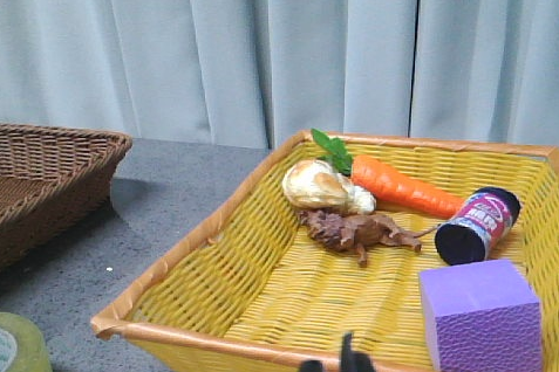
Which is the far one, the small can or the purple block? small can
Which is the far one, the yellow basket or the carrot at x=390, y=186? carrot
Any idea how wide the small can is (cm)? Just the number. 4.2
Need the small can's length. (in cm) Just the number. 8.8
